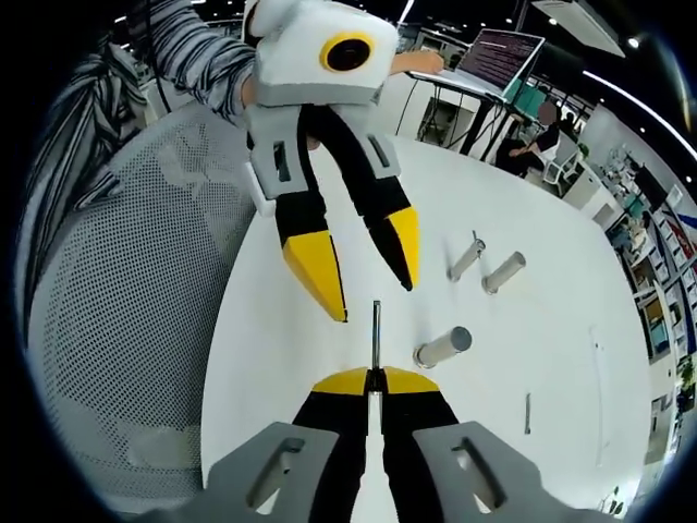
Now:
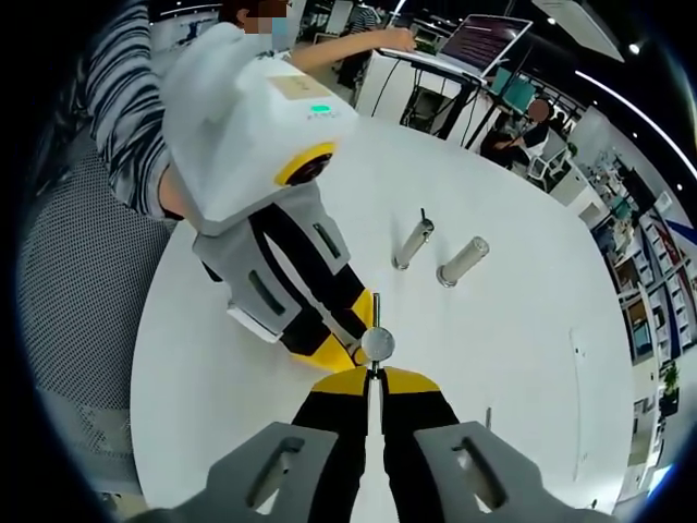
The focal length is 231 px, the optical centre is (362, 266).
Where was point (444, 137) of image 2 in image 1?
[466, 153]
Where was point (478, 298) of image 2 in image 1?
[515, 303]
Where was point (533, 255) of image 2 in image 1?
[556, 263]
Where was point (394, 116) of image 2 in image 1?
[413, 129]
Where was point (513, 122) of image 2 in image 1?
[524, 127]
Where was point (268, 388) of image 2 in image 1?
hidden
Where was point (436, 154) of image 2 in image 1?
[467, 172]
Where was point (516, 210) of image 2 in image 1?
[539, 222]
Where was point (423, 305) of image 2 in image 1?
[473, 311]
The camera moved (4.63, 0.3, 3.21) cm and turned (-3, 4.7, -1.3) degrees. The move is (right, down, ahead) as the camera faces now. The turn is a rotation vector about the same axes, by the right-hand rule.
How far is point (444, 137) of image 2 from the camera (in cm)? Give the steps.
Match in image 1: (466, 153)
Lens distortion: too large to triangulate
Depth by eye: about 67.7 cm
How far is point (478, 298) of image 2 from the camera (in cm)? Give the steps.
Match in image 1: (515, 303)
Lens distortion: too large to triangulate
Depth by eye: about 23.7 cm
